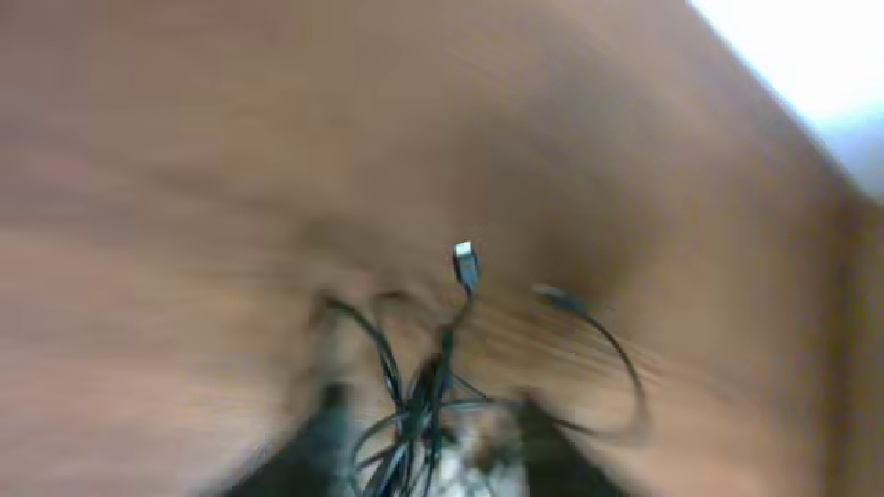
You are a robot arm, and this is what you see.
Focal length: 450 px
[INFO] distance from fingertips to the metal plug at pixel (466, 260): 8.9 inches
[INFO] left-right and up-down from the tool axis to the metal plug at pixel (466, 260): 0.7 inches right and 3.0 inches down
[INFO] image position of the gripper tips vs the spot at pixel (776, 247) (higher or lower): lower
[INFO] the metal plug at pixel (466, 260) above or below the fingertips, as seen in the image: above
